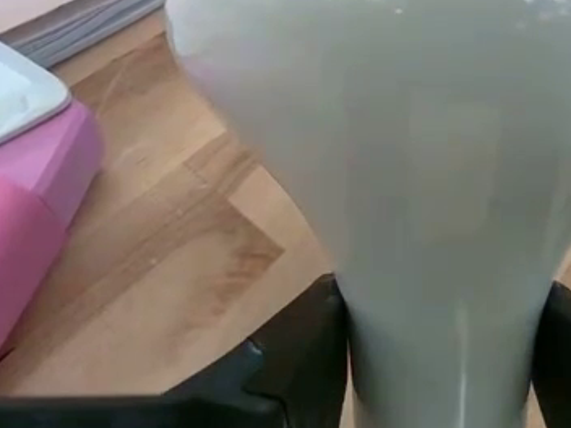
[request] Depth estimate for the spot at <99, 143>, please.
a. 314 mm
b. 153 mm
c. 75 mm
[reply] b. 153 mm
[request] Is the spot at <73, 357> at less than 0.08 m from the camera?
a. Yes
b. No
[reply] b. No
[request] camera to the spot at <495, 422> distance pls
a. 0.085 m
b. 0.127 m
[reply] a. 0.085 m
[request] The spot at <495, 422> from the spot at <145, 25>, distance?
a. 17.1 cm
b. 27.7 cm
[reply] a. 17.1 cm
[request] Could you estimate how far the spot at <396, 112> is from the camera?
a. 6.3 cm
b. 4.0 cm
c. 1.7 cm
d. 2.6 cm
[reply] a. 6.3 cm
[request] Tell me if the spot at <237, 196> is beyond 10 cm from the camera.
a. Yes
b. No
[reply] a. Yes
